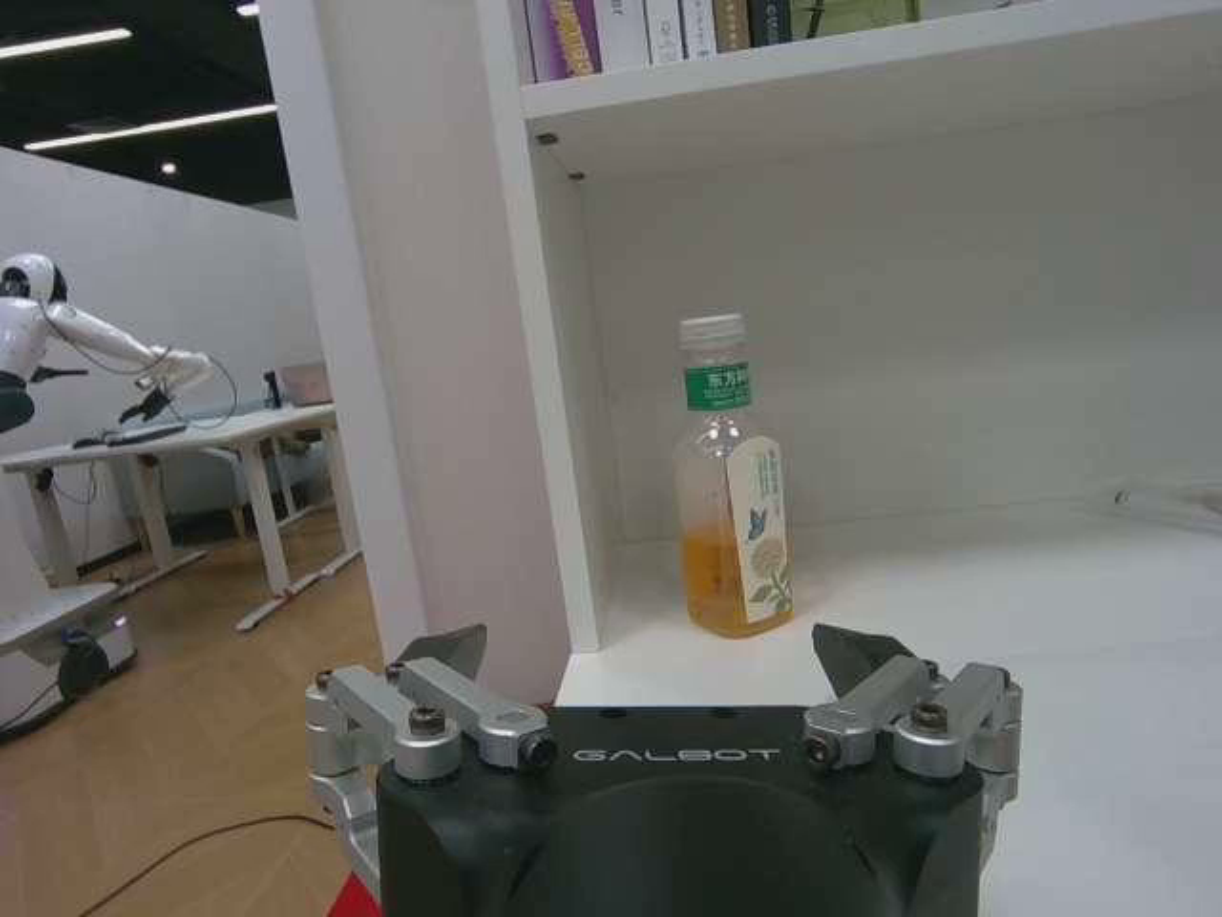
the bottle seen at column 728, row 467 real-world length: 20.1 cm
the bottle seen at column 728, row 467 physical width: 6.6 cm
